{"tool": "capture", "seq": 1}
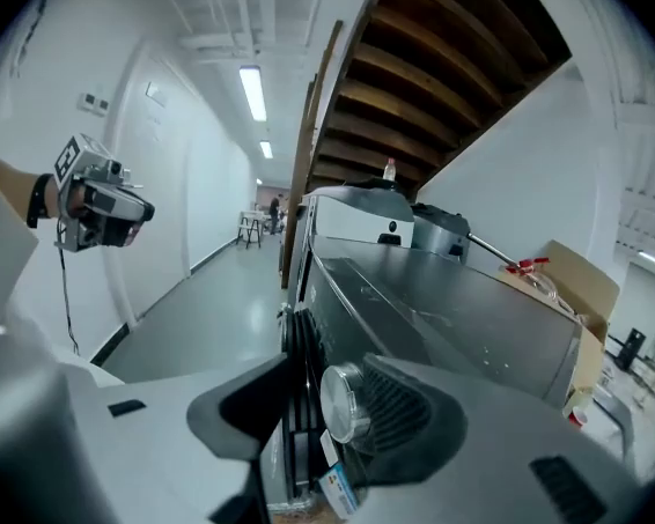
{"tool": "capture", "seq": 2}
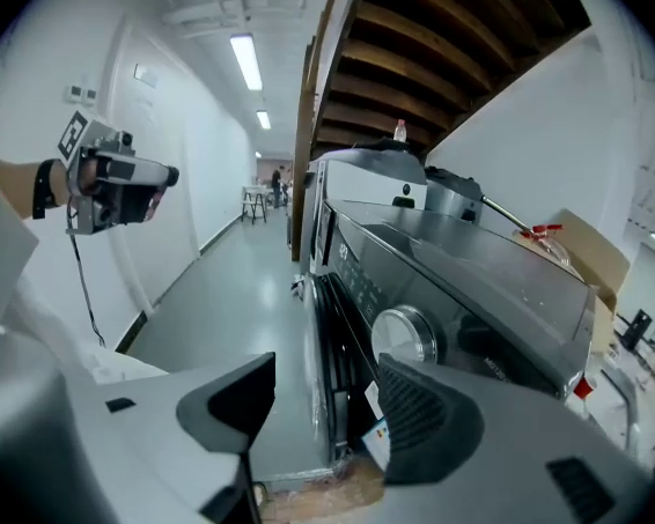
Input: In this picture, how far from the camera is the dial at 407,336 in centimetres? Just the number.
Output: 11.5
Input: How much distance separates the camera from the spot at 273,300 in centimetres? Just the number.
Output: 134.3
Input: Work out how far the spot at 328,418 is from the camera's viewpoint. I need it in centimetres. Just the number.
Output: 20.2
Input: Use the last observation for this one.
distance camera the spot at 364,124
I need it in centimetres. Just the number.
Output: 125.5
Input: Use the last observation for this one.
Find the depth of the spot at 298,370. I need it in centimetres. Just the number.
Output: 83.1
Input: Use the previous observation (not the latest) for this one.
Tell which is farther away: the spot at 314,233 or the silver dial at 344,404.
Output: spot at 314,233
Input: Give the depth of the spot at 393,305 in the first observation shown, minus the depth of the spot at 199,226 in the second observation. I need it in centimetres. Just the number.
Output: -167.6
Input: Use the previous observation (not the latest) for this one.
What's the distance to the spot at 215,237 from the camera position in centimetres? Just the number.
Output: 250.8
